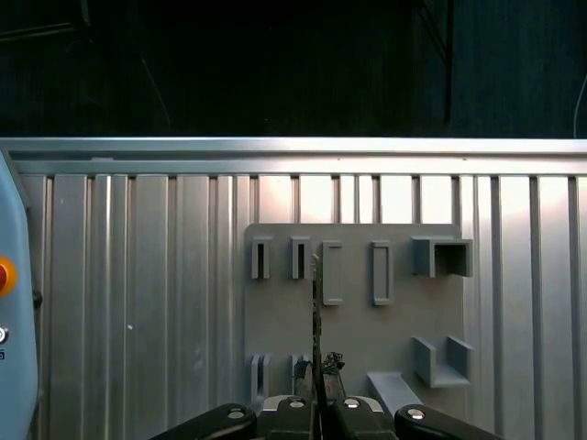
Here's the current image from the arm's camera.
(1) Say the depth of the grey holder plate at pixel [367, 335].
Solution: 342mm, roughly.
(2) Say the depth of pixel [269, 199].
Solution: I'd say 353mm.
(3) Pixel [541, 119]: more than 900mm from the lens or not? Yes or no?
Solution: yes
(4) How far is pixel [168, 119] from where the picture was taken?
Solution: Its depth is about 1141mm.
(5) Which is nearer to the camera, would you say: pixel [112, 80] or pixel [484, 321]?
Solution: Pixel [484, 321] is closer to the camera.
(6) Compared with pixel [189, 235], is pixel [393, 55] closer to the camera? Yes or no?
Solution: no
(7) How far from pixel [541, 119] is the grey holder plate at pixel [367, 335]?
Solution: Around 1185mm, point to point.
